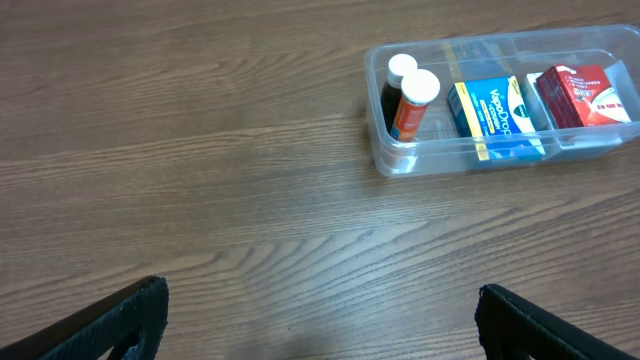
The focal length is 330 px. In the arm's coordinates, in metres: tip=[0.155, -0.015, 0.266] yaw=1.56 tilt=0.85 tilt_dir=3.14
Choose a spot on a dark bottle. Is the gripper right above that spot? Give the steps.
Dark bottle: at (403, 64)
Where the gripper would land: (320, 310)
Gap right in the image ≈ 0.082 m
Gap up in the image ≈ 0.233 m
Image right, in the arm's axes = (cos(yaw), sin(yaw)) = (cos(1.56), sin(1.56)) = (0.011, 1.000)
Image up, in the arm's axes = (-sin(yaw), cos(yaw)) = (-1.000, 0.011)
Move = gap right · image right + gap up · image up = 0.082 · (0.011, 1.000) + 0.233 · (-1.000, 0.011) = (-0.232, 0.085) m
New position = tip + move = (0.155, -0.015) + (-0.232, 0.085) = (-0.077, 0.070) m
Distance to move = √((-0.232)² + 0.085²) = 0.247 m
Lined up (within 0.02 m)? 0.247 ≥ 0.02, so no
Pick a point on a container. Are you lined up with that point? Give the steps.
Container: at (476, 58)
Where the gripper would land: (320, 310)
Gap right in the image ≈ 0.184 m
Gap up in the image ≈ 0.281 m
Image right, in the arm's axes = (cos(yaw), sin(yaw)) = (cos(1.56), sin(1.56)) = (0.011, 1.000)
Image up, in the arm's axes = (-sin(yaw), cos(yaw)) = (-1.000, 0.011)
Move = gap right · image right + gap up · image up = 0.184 · (0.011, 1.000) + 0.281 · (-1.000, 0.011) = (-0.279, 0.187) m
New position = tip + move = (0.155, -0.015) + (-0.279, 0.187) = (-0.124, 0.172) m
Distance to move = √((-0.279)² + 0.187²) = 0.336 m
Lined up (within 0.02 m)? 0.336 ≥ 0.02, so no
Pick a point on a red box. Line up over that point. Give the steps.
Red box: at (576, 90)
Where the gripper would land: (320, 310)
Gap right in the image ≈ 0.283 m
Gap up in the image ≈ 0.229 m
Image right, in the arm's axes = (cos(yaw), sin(yaw)) = (cos(1.56), sin(1.56)) = (0.011, 1.000)
Image up, in the arm's axes = (-sin(yaw), cos(yaw)) = (-1.000, 0.011)
Move = gap right · image right + gap up · image up = 0.283 · (0.011, 1.000) + 0.229 · (-1.000, 0.011) = (-0.226, 0.286) m
New position = tip + move = (0.155, -0.015) + (-0.226, 0.286) = (-0.071, 0.271) m
Distance to move = √((-0.226)² + 0.286²) = 0.365 m
Lined up before moving (within 0.02 m)? 0.365 ≥ 0.02, so no
